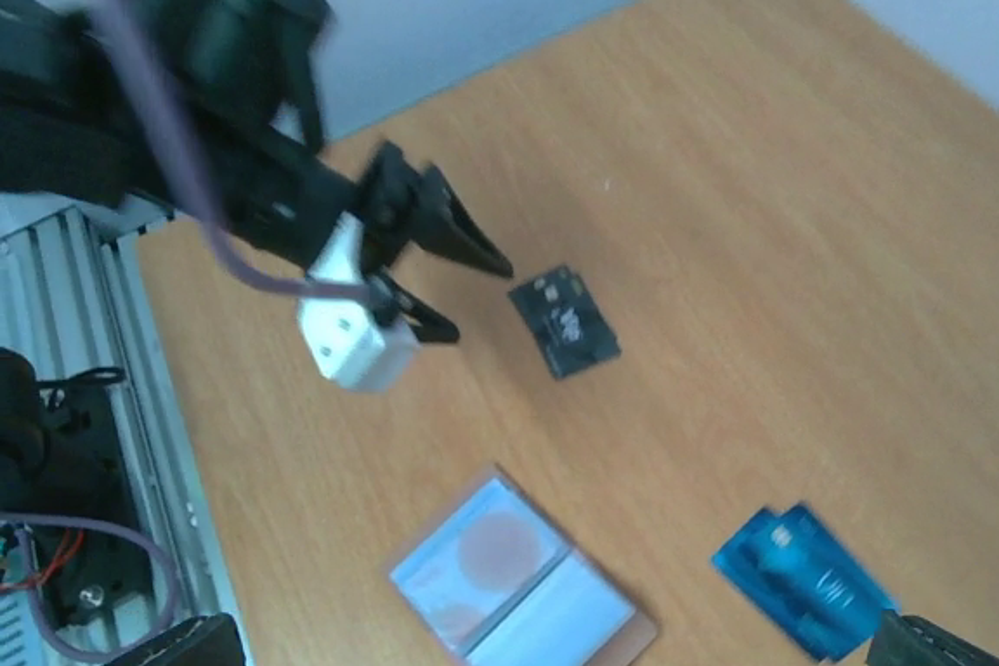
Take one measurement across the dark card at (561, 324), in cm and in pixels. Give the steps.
True size ≈ 5.2 cm
Edge pixels: (536, 338), (596, 305)
Size in pixels = √((596 − 536)² + (338 − 305)²) = 68 px
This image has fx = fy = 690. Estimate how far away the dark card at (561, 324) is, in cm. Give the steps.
Distance from the camera = focal length × true size / size in pixels = 690 × 5.2 / 68 = 52.8 cm
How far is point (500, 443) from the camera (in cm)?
48.3
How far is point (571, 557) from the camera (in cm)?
42.7
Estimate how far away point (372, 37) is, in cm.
65.2
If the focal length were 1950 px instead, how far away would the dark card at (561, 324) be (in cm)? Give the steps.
Distance from the camera = focal length × true size / size in pixels = 1950 × 5.2 / 68 = 149.1 cm
